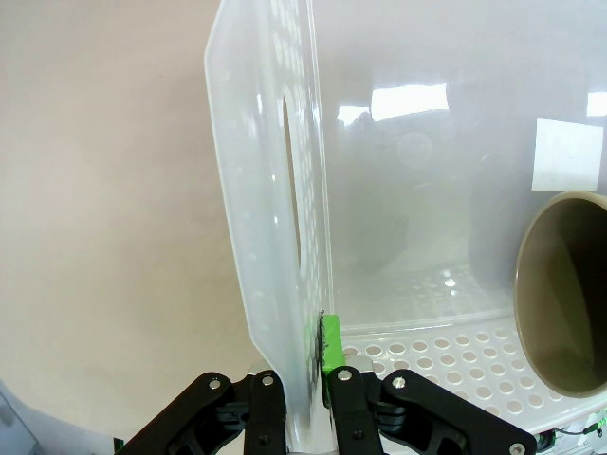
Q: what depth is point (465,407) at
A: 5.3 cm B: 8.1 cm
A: B
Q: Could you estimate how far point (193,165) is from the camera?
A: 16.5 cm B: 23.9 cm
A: A
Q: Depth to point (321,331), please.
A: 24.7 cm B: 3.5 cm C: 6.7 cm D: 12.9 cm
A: D
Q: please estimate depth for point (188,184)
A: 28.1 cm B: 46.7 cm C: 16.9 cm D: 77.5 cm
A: C
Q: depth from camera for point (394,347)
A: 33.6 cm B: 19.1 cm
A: B
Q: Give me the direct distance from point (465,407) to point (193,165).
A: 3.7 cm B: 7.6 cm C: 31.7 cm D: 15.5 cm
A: D
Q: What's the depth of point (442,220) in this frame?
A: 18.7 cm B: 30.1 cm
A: A
